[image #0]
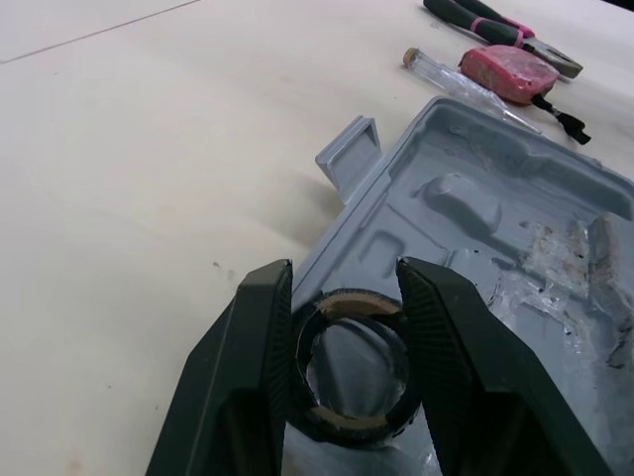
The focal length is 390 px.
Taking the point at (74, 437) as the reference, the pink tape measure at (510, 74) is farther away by 170 millimeters.
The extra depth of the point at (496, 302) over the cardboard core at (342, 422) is 50 millimeters.
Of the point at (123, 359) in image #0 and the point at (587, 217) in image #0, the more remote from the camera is the point at (587, 217) in image #0.
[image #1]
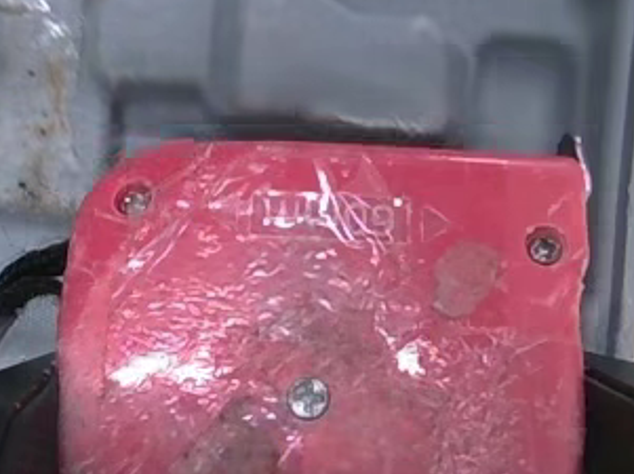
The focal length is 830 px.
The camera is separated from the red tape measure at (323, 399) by 86 millimeters.
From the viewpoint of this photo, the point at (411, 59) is 110 millimeters away.
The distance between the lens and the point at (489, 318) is 89 millimeters.
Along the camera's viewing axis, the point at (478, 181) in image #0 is 191 millimeters out.
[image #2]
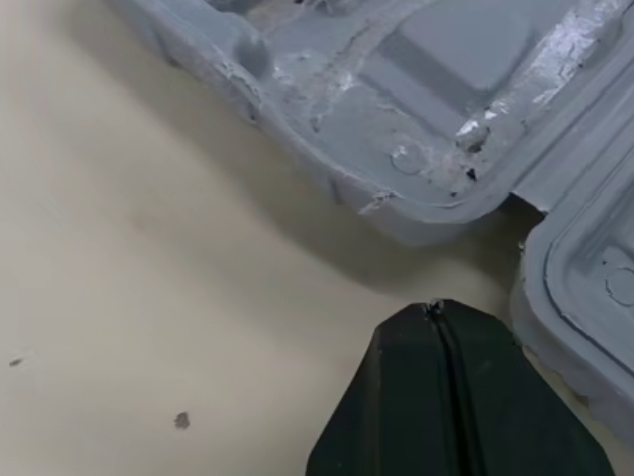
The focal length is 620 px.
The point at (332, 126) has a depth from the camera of 130 millimeters.
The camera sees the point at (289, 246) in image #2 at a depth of 120 millimeters.
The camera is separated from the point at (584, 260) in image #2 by 106 millimeters.
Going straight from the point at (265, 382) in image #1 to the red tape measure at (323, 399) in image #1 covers 6 millimeters.
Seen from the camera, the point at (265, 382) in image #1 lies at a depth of 87 millimeters.
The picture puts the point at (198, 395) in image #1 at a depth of 86 millimeters.
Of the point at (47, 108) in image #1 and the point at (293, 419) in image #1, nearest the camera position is the point at (293, 419) in image #1.
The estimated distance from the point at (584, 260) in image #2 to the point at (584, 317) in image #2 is 14 millimeters.
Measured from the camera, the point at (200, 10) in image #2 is 136 millimeters away.
